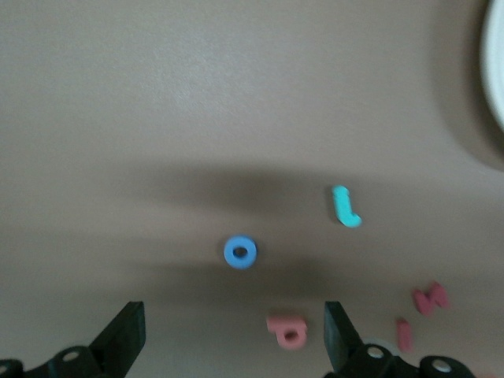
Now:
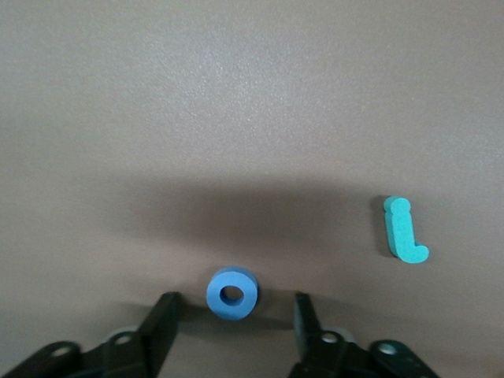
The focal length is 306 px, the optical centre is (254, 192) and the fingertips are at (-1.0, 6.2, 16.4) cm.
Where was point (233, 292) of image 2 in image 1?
[240, 250]
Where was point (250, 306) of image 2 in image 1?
[253, 259]
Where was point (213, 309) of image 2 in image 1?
[229, 263]
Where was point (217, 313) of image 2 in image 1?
[232, 265]
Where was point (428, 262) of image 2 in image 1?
[361, 226]
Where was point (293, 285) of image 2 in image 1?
[278, 245]
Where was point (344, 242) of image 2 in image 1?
[308, 215]
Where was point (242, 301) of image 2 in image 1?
[248, 256]
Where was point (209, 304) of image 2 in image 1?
[226, 260]
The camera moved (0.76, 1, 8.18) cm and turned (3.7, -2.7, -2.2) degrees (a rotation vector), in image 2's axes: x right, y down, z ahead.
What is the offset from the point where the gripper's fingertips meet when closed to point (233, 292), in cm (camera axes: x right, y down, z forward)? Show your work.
In image 1: (240, 250)
Lens distortion: small
Corrected for the turn = (240, 250) rotated by (-3.7, 2.7, 2.2) degrees = (252, 270)
Shift in y = 270 − 292 = -22 px
Pixels from centre = 270 − 192 = 78 px
Depth = (focal length × move down − pixels from centre × move ahead) ÷ shift = (306 × 1 − 78 × 8.18) ÷ (-22) = (306 − 638.04) ÷ (-22) = -332.04 ÷ (-22) = 15.1 cm
Right of the camera = (x − centre x) × depth ÷ focal length = (233 − 254) × 15.1 ÷ 306 = -1.0 cm
Down from the camera = (y − centre y) × depth ÷ focal length = (292 − 192) × 15.1 ÷ 306 = 4.9 cm
From the fingertips = (right, down, depth) − fingertips = (-1.0, 4.9, 15.1) − (-1.0, 6.2, 16.4) = (0.0, -1.3, -1.3) cm
Between the fingers? maybe
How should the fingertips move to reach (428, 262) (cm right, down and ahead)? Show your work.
In image 1: (361, 226)
Lens distortion: small
Corrected for the turn = (361, 226) rotated by (-3.7, 2.7, 2.2) degrees = (377, 251)
Shift in x = 377 − 428 = -51 px
Pixels from centre = 377 − 254 = 123 px
Depth = (focal length × move right − pixels from centre × move ahead) ÷ shift = (306 × 0.76 − 123 × 8.18) ÷ (-51) = (232.56 − 1006.14) ÷ (-51) = -773.58 ÷ (-51) = 15.2 cm
Right of the camera = (x − centre x) × depth ÷ focal length = (428 − 254) × 15.2 ÷ 306 = 8.6 cm
Down from the camera = (y − centre y) × depth ÷ focal length = (262 − 192) × 15.2 ÷ 306 = 3.5 cm
From the fingertips = (right, down, depth) − fingertips = (8.6, 3.5, 15.2) − (-1.0, 6.2, 16.4) = (9.6, -2.7, -1.2) cm
Between the fingers? no
